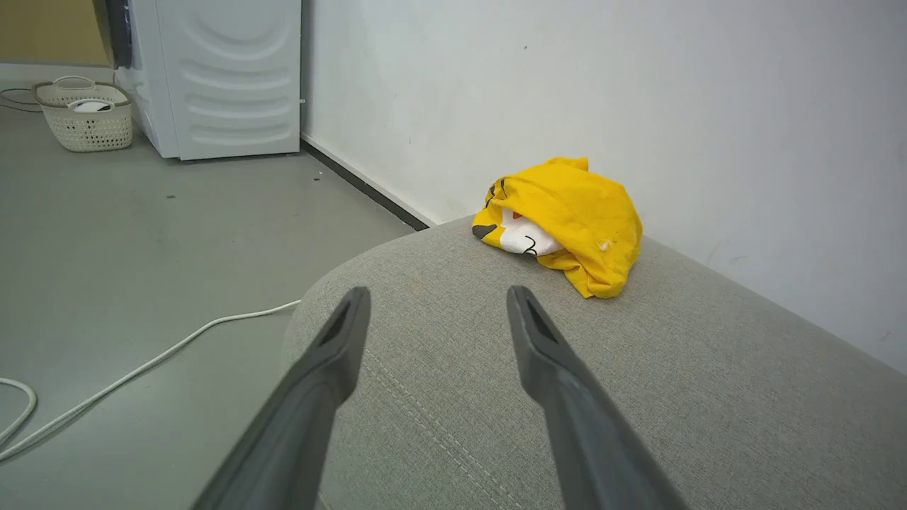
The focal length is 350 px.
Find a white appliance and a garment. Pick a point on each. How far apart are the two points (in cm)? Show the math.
White appliance: pixel (219, 71), depth ≈ 115.4 cm
Garment: pixel (567, 212), depth ≈ 36.7 cm
Gap across the image ≈ 105.3 cm
Depth gap = 115.4 - 36.7 = 78.7 cm
Total distance = sqrt(gap across the image^2 + depth gap^2) = sqrt(105.3^2 + 78.7^2) = 131.5 cm
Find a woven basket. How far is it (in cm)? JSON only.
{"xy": [86, 117], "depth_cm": 114.0}
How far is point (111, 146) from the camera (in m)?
1.24
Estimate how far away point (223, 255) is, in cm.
89.3
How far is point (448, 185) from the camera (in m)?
1.04
